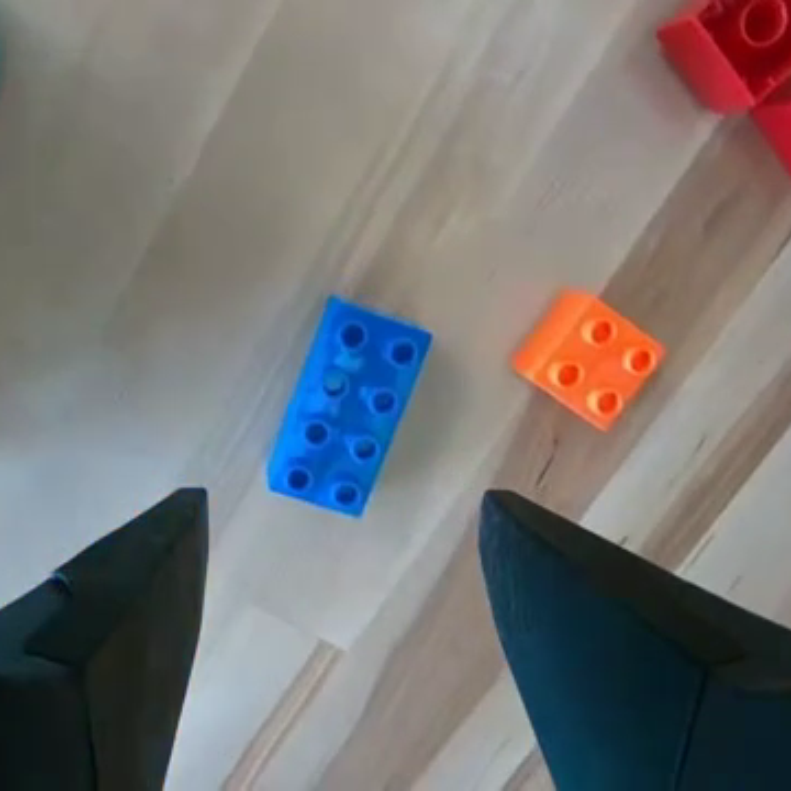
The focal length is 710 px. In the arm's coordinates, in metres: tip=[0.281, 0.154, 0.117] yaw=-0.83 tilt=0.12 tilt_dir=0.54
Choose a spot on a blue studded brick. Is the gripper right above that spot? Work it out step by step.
Blue studded brick: pixel (350, 407)
Where the gripper would land: (318, 382)
Offset right in the picture ≈ 0.009 m
Offset up in the picture ≈ -0.008 m
Picture right, in the arm's axes = (cos(yaw), sin(yaw)) = (cos(-0.83), sin(-0.83)) = (0.675, -0.738)
Picture up, in the arm's axes = (-sin(yaw), cos(yaw)) = (0.738, 0.675)
Move = offset right · picture right + offset up · picture up = 0.009 · (0.675, -0.738) + (-0.008) · (0.738, 0.675) = (0.000, -0.012) m
Target = tip + move = (0.281, 0.154) + (0.000, -0.012) = (0.281, 0.142) m
Length of the move = √(0.000² + (-0.012)²) = 0.012 m
Lined up (within 0.02 m)? 0.012 < 0.02, so yes
